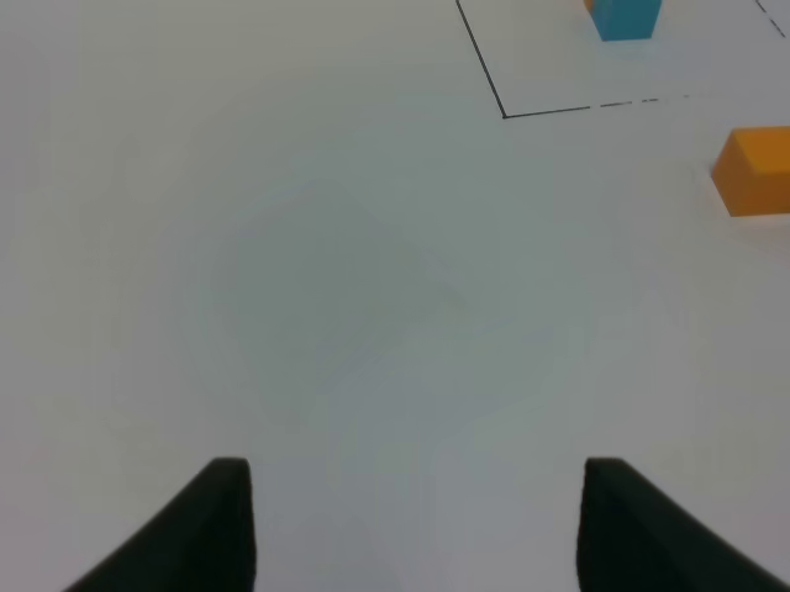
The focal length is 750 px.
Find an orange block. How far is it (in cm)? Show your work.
Position in the image: (754, 172)
Edge pixels: (751, 128), (751, 215)
Size in the image = 215 - 128 = 87 px
Actual size ~ 4.3 cm
Distance = focal length * actual size / size in the image = 750 * 4.3 / 87 = 37.1 cm
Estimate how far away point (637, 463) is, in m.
0.294
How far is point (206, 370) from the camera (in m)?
0.322
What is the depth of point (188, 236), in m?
0.375
